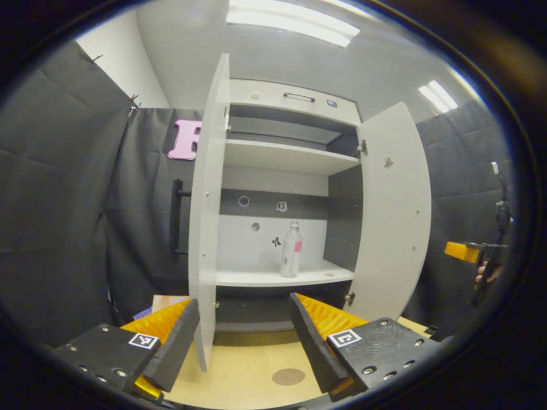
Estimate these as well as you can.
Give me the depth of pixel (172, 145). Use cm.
97.0 cm.
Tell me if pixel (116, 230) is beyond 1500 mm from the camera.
No.
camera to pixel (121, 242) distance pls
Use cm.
74.6 cm.
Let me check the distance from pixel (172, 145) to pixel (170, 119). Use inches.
9.6 in.
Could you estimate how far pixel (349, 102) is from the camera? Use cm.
61.8 cm.
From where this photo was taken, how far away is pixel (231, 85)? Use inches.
20.3 in.
